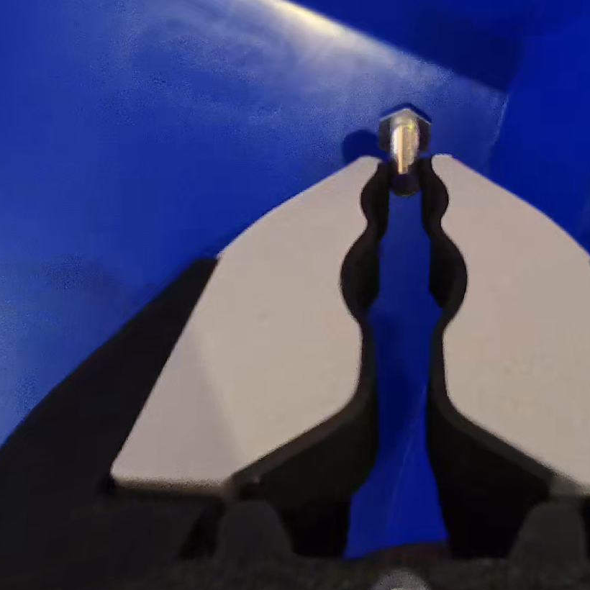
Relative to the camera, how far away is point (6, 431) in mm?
177

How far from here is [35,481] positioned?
0.073m

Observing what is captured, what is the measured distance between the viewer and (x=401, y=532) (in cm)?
19.7

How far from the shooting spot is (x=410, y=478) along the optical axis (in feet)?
0.639

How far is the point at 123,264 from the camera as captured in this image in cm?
17.0

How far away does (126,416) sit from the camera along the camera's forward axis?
7.8 cm

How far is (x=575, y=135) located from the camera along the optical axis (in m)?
0.141
